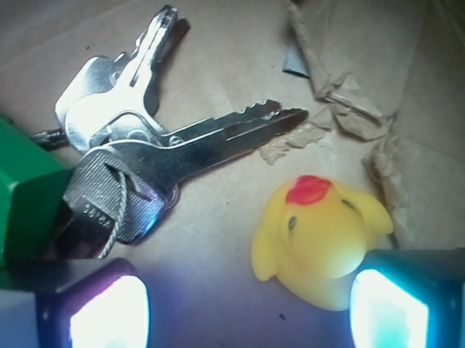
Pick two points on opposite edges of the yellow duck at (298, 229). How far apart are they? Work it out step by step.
Actual size ≈ 2.8 cm
Edges: (263, 213), (362, 259)
Size in pixels = sqrt((362 - 263)^2 + (259 - 213)^2) = 109 px
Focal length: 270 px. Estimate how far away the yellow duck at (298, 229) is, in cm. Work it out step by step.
Distance = focal length * actual size / size in pixels = 270 * 2.8 / 109 = 6.9 cm
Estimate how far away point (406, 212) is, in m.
0.07
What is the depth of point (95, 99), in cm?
7.6
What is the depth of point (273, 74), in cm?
8.5
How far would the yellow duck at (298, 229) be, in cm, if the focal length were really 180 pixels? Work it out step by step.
Distance = focal length * actual size / size in pixels = 180 * 2.8 / 109 = 4.6 cm
